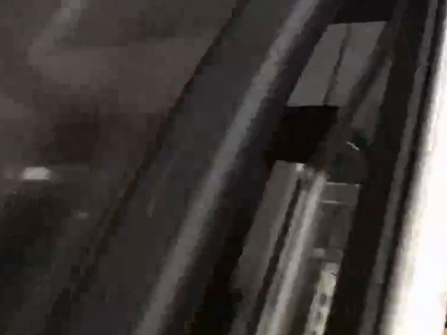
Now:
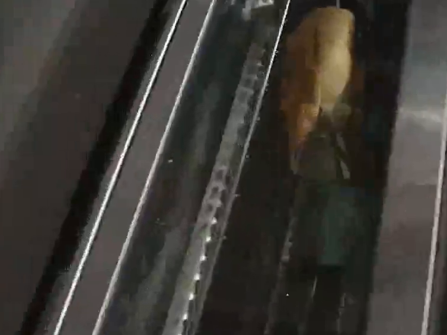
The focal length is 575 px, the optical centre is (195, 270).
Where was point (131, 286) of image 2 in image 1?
out of view
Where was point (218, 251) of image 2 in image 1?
out of view
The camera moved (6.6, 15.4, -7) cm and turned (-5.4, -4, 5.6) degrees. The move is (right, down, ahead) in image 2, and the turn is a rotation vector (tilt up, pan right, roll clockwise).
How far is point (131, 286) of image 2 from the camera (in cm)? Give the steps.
In image 1: out of view, so can't triangulate
Depth by eye: about 29.7 cm
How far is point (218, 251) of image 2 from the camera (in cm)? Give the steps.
In image 1: out of view, so can't triangulate
Depth by eye: about 29.2 cm
